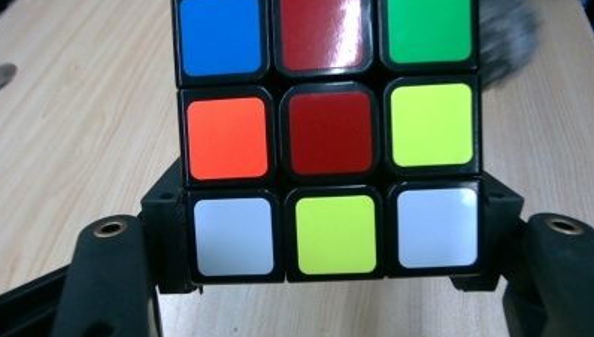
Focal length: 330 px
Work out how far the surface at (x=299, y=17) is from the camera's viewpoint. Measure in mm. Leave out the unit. 67
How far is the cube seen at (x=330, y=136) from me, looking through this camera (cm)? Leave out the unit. 7.0
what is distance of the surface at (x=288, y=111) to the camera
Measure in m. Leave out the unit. 0.069
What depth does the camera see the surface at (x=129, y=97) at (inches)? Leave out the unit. 10.7
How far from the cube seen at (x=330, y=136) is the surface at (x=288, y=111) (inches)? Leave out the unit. 0.4
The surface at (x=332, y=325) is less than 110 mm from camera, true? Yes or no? no
